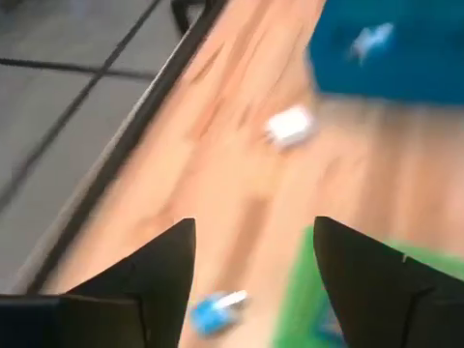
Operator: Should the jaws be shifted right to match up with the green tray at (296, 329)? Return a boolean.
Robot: true
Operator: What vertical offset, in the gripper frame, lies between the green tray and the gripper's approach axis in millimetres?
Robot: down 180 millimetres
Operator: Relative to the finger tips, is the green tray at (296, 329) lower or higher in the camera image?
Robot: lower
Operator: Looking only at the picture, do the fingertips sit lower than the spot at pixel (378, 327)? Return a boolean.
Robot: false
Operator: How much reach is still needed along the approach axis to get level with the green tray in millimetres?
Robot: 131 millimetres
